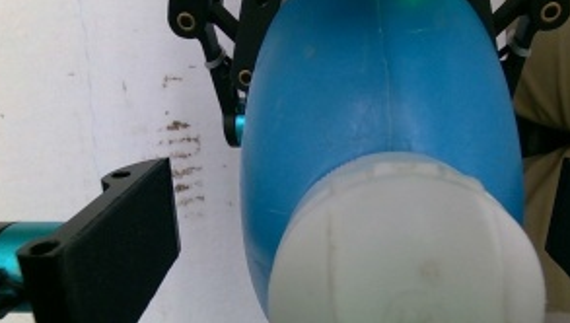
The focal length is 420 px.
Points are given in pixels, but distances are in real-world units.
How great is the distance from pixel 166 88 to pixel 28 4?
11.4 centimetres

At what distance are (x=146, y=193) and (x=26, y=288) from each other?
0.096ft

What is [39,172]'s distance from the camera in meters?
0.329

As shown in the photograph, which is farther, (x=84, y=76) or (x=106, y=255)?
(x=84, y=76)

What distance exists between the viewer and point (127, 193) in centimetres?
8.4

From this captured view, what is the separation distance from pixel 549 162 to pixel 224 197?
0.353 m

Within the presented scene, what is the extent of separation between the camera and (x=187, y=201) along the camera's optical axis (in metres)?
0.318

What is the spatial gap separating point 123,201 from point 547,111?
46.1 cm

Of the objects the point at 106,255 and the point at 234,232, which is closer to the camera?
the point at 106,255

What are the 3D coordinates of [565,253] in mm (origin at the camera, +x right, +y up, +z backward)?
(65, -22, -92)

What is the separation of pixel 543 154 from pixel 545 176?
4.6 centimetres

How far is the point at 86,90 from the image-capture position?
1.051ft

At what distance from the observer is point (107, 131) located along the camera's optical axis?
32.1 centimetres

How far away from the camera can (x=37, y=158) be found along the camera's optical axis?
0.328 metres

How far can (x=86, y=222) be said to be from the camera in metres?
0.074

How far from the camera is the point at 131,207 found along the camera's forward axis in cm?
8.5

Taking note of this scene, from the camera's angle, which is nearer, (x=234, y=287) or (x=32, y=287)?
(x=32, y=287)

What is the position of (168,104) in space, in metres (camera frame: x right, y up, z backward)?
(-0.083, 0.041, -0.315)

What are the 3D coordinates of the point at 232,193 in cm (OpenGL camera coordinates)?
(-3.8, -2.4, -31.5)

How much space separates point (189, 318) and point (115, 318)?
0.265m

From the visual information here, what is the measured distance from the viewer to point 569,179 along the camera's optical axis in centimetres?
9.1
